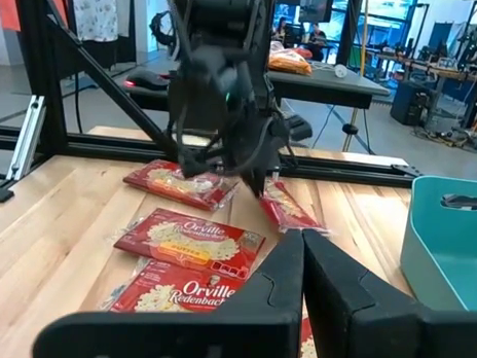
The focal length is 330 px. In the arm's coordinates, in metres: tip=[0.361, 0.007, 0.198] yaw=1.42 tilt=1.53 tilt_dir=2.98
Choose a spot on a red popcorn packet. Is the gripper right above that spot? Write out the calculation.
Red popcorn packet: at (204, 191)
Where the gripper would land: below the picture
Error right in the picture ≈ -0.098 m
Error up in the picture ≈ 0.399 m
Picture right, in the arm's axes = (cos(yaw), sin(yaw)) = (cos(1.42), sin(1.42)) = (0.150, 0.989)
Picture up, in the arm's axes = (-sin(yaw), cos(yaw)) = (-0.989, 0.150)
Move = error right · picture right + error up · picture up = -0.098 · (0.150, 0.989) + 0.399 · (-0.989, 0.150) = (-0.409, -0.037) m
Target = tip + move = (0.361, 0.007) + (-0.409, -0.037) = (-0.048, -0.030) m
Distance to move = √((-0.409)² + (-0.037)²) = 0.411 m
Lined up (within 0.02 m)? 0.411 ≥ 0.02, so no
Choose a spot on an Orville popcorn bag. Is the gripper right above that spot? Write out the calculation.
Orville popcorn bag: at (169, 288)
Where the gripper would land: below the picture
Error right in the picture ≈ -0.092 m
Error up in the picture ≈ 0.182 m
Picture right, in the arm's axes = (cos(yaw), sin(yaw)) = (cos(1.42), sin(1.42)) = (0.150, 0.989)
Picture up, in the arm's axes = (-sin(yaw), cos(yaw)) = (-0.989, 0.150)
Move = error right · picture right + error up · picture up = -0.092 · (0.150, 0.989) + 0.182 · (-0.989, 0.150) = (-0.194, -0.064) m
Target = tip + move = (0.361, 0.007) + (-0.194, -0.064) = (0.167, -0.057) m
Distance to move = √((-0.194)² + (-0.064)²) = 0.204 m
Lined up (within 0.02 m)? 0.204 ≥ 0.02, so no
